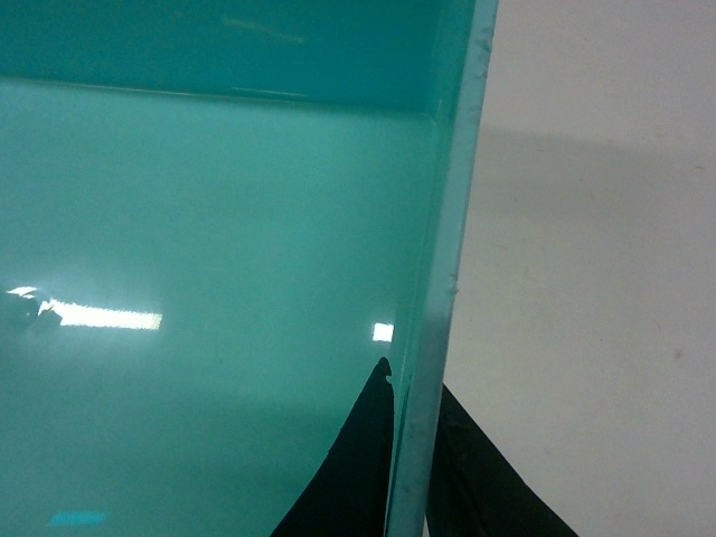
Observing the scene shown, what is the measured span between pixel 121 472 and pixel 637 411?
0.593 ft

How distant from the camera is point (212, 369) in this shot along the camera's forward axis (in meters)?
0.16

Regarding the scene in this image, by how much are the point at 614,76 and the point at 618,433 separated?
0.15 m

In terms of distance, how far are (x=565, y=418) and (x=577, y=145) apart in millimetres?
108

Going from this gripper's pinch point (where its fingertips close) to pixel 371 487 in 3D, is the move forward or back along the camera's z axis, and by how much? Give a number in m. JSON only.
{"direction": "back", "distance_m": 0.035}

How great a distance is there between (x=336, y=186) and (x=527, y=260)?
79mm

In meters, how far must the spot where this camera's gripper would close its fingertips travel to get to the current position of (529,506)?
0.04

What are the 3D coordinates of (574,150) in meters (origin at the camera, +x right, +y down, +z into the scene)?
(0.085, -0.052, 0.182)

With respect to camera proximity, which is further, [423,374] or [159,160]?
[159,160]

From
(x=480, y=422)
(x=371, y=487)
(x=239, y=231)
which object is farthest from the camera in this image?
(x=239, y=231)

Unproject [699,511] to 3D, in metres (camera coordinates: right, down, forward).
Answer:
(0.106, 0.075, 0.143)

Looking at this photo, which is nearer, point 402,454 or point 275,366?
point 402,454

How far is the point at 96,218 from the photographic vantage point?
0.591 ft

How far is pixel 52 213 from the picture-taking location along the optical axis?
0.18 m

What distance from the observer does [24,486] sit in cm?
16.0

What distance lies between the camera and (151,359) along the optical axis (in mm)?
166

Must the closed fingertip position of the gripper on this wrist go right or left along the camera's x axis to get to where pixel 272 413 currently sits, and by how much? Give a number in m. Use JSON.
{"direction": "left", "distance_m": 0.042}

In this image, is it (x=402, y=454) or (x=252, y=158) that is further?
(x=252, y=158)

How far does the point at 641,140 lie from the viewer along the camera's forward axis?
0.598ft

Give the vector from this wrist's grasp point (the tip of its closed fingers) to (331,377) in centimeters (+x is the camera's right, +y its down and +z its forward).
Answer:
(-2.1, 1.2, 5.7)

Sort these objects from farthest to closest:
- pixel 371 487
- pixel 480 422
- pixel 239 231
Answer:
1. pixel 239 231
2. pixel 480 422
3. pixel 371 487

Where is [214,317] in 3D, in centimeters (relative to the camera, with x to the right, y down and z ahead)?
(-5.7, 1.5, 16.7)

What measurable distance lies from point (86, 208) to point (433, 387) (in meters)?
0.17

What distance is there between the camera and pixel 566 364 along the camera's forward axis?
0.16m

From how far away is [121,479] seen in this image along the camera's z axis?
0.16 m

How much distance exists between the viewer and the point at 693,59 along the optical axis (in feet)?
0.63

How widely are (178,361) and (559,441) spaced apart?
0.14 meters
